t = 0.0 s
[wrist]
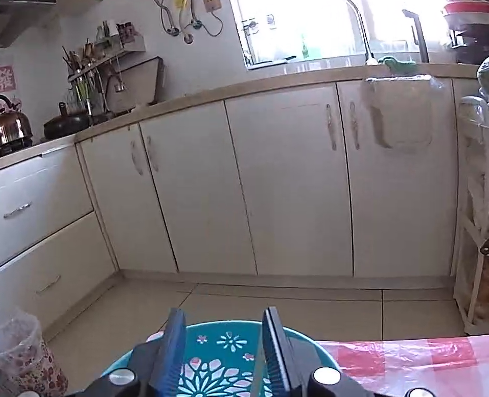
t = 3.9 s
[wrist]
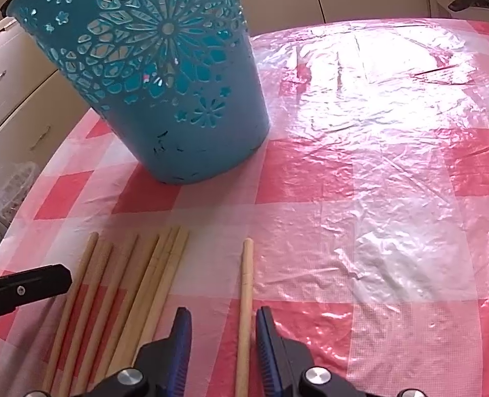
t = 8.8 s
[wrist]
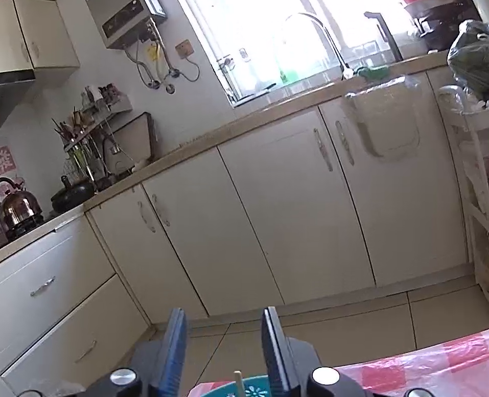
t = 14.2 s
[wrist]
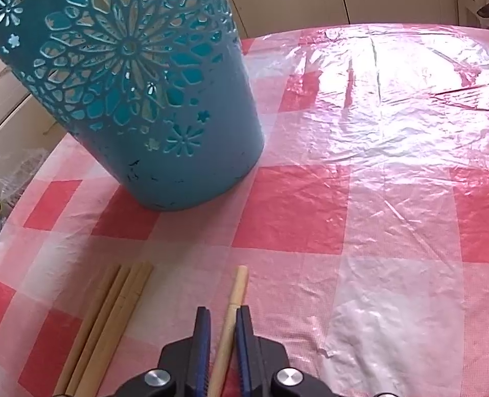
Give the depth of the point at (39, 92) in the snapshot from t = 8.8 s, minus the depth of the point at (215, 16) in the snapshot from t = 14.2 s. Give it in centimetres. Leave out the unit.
154.8

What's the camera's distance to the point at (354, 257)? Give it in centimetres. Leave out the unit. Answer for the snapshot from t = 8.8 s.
103.0

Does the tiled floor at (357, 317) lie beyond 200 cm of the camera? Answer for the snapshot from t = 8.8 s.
Nope.

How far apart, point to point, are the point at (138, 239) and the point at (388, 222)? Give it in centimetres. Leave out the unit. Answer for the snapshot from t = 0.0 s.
102.4

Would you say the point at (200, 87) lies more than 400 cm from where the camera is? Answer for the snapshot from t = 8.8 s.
Nope.

